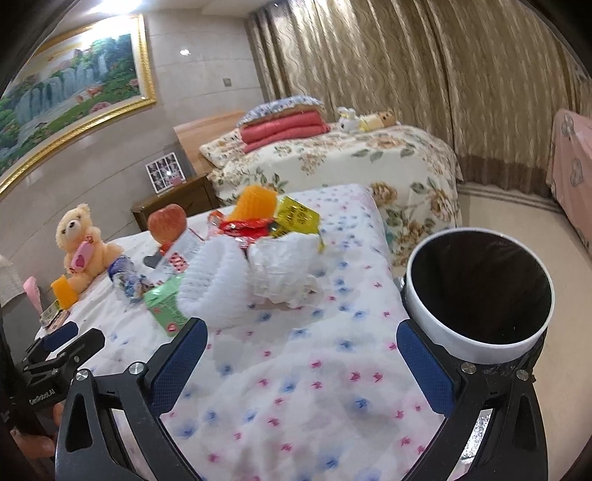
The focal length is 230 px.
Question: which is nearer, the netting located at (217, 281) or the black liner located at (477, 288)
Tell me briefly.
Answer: Looks like the netting.

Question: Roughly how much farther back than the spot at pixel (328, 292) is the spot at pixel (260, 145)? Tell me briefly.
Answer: Roughly 113.2 cm farther from the camera.

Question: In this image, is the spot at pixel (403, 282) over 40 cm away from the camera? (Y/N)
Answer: N

